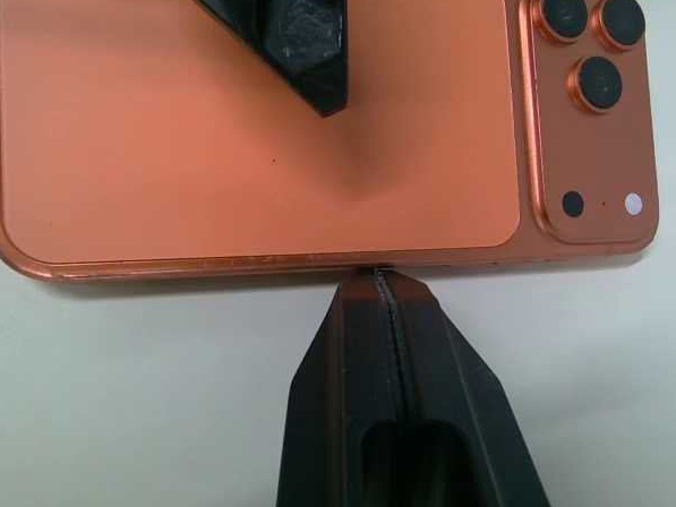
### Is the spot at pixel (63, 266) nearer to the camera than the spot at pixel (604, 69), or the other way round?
spot at pixel (63, 266)

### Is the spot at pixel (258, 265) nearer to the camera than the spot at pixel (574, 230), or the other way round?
spot at pixel (258, 265)

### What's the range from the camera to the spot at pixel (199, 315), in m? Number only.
0.092

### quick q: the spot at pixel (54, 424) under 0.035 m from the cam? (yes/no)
no

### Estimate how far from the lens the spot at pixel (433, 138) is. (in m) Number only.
0.101

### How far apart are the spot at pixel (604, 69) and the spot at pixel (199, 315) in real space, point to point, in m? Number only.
0.121

